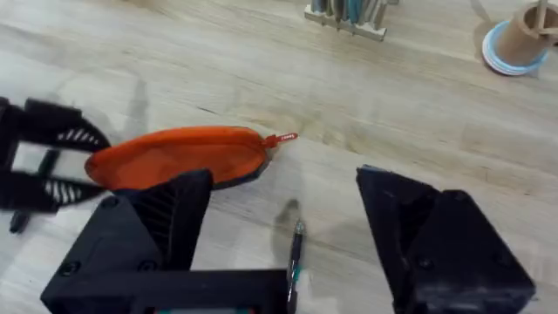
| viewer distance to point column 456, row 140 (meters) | 0.441 |
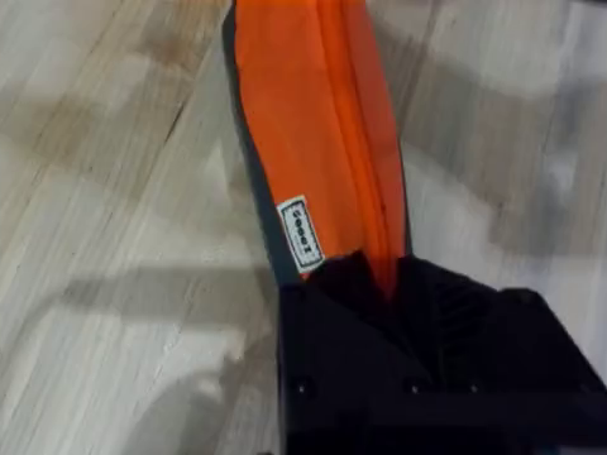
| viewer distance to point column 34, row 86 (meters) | 0.270 |
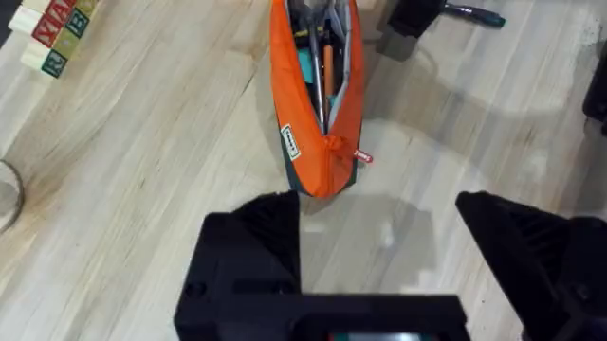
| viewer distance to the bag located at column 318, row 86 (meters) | 0.390 |
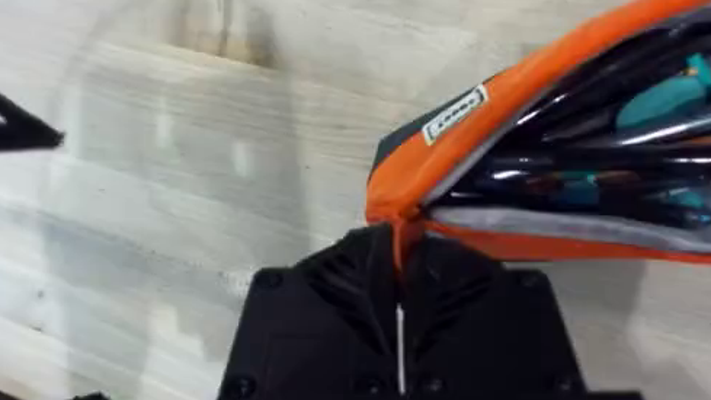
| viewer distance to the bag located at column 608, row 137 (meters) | 0.243 |
